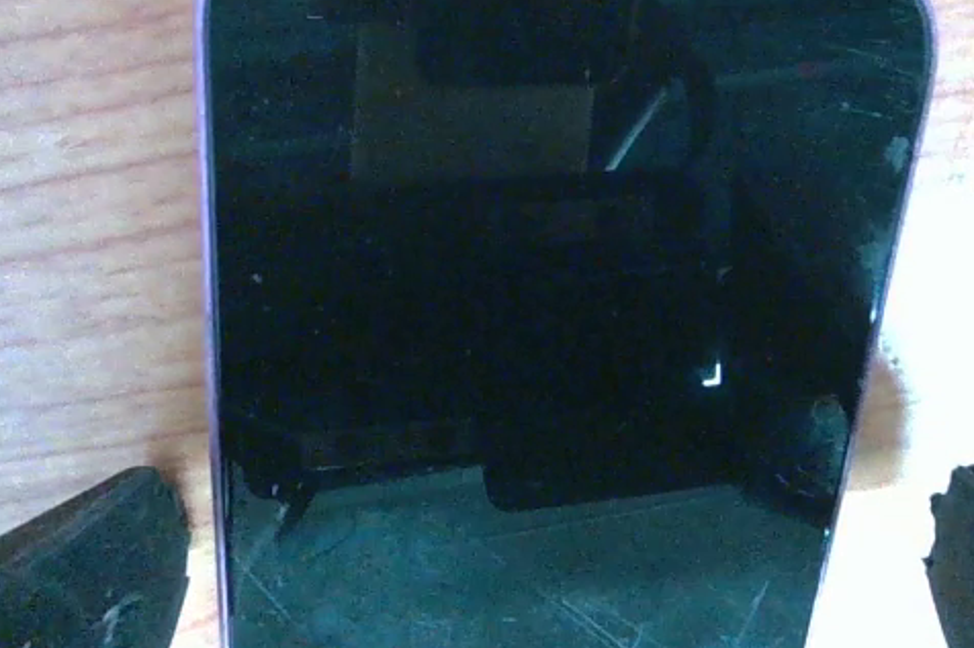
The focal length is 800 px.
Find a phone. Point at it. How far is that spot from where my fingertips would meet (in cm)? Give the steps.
Where the fingertips would meet: at (557, 516), depth ≈ 9.5 cm
Phone: at (555, 174), depth ≈ 8.3 cm
Forward = object depth - fingertip depth = 8.3 - 9.5 = -1.2 cm
Right of the fingertips ≈ 0.0 cm
Down from the fingertips ≈ -4.0 cm
Distance = √(forward² + right² + down²) = √((-1.2)² + 0.0² + (-4.0)²) = 4.2 cm
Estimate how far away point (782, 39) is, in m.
0.081
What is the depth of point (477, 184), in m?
0.082
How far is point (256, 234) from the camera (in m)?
0.081
